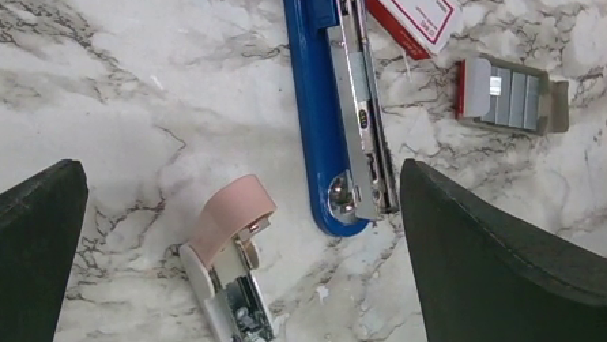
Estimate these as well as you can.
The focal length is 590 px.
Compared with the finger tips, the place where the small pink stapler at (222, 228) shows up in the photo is lower.
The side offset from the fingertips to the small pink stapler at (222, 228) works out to 0.9 cm left.
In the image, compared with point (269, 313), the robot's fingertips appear higher.
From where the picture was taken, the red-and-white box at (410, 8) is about 31.4 cm away.
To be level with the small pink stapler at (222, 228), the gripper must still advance 1.9 cm.
